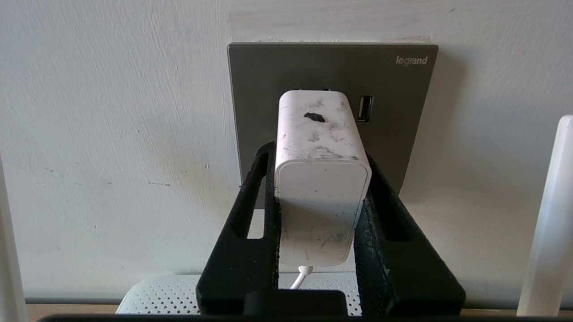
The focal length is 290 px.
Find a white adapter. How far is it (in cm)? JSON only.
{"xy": [323, 172], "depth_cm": 9.2}
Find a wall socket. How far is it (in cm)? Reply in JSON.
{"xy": [381, 73], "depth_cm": 13.8}
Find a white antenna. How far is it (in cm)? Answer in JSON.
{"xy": [549, 263], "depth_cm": 12.5}
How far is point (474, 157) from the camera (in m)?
0.168
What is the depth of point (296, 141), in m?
0.098
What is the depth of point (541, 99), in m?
0.151
